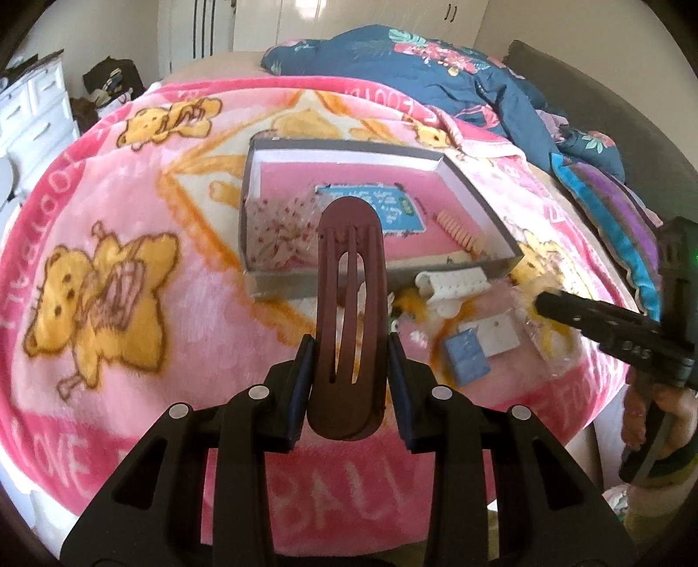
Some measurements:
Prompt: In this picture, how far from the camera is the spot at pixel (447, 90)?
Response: about 20.4 inches

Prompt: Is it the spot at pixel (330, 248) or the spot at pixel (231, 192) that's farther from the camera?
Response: the spot at pixel (231, 192)

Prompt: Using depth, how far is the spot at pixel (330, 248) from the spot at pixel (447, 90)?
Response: about 25.7 inches

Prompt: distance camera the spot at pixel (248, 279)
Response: about 7.4 inches

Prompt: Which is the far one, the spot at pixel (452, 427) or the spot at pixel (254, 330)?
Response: the spot at pixel (254, 330)

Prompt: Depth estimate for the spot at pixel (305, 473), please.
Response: about 5.6 inches

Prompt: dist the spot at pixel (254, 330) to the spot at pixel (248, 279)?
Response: about 1.6 inches

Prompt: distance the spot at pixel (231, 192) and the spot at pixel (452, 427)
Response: about 12.5 inches

